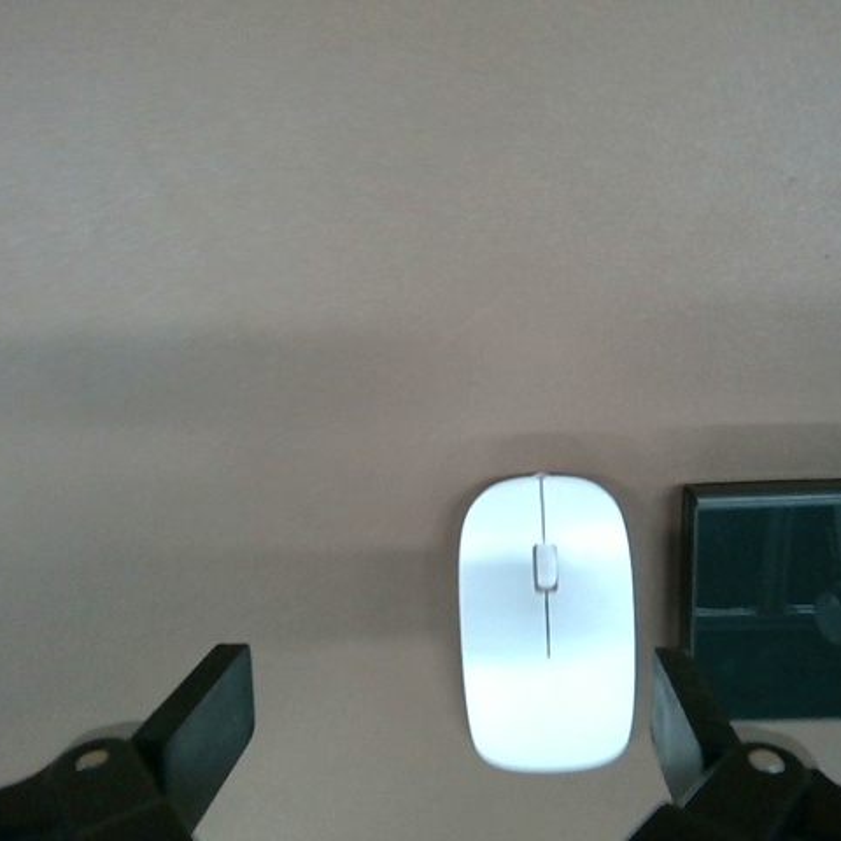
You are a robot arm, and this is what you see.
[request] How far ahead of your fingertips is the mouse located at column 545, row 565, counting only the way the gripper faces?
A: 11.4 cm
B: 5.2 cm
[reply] B
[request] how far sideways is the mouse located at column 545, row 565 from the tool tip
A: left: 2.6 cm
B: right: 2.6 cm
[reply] B
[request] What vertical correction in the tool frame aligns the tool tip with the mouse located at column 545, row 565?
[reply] Up: 1.4 cm
